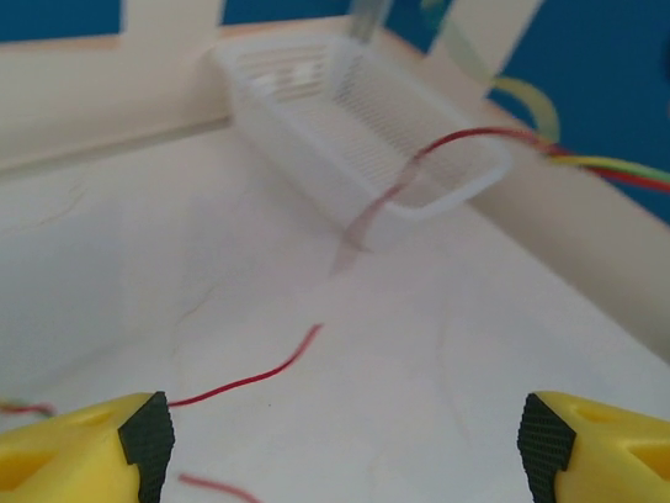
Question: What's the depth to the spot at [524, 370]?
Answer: approximately 53.2 cm

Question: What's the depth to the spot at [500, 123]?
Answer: approximately 69.0 cm

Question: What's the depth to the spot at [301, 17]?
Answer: approximately 67.6 cm

